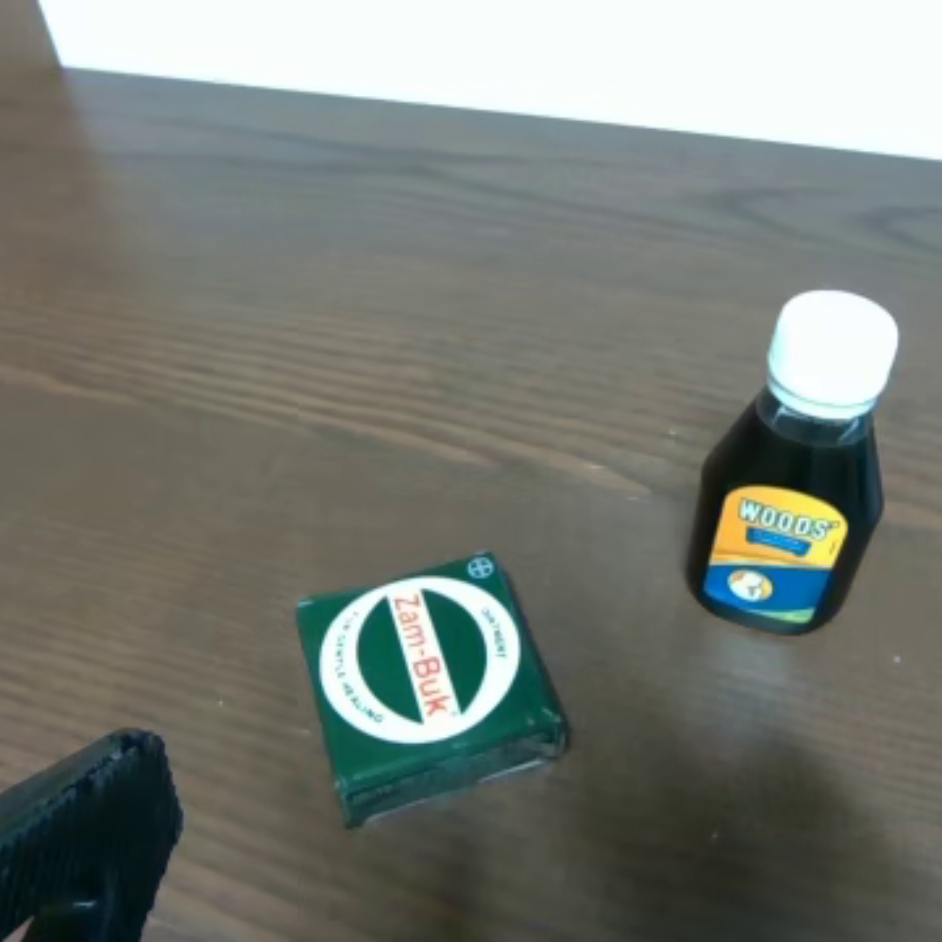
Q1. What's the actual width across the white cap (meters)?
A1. Around 0.030 meters

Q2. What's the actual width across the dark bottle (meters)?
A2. Around 0.046 meters

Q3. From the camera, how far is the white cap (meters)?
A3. Around 0.215 meters

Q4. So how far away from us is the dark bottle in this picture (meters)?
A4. Around 0.236 meters

